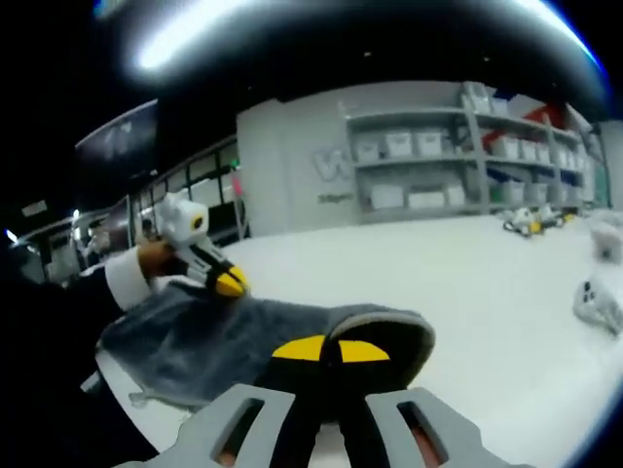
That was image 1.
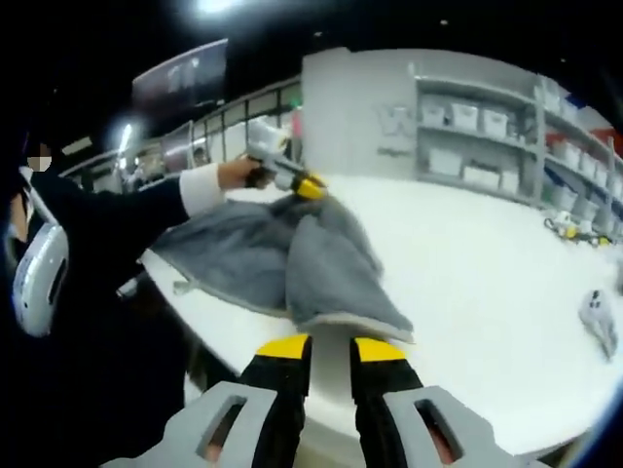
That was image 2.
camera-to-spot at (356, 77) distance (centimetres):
220
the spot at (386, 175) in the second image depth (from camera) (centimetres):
268
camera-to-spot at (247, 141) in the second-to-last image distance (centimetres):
268
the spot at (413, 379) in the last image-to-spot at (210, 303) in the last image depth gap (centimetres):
16
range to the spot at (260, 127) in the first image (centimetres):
260
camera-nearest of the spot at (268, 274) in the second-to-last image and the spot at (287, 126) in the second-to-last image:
spot at (268, 274) in the second-to-last image
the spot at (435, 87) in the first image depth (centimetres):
203
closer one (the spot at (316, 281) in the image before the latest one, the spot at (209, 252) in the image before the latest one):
spot at (209, 252) in the image before the latest one
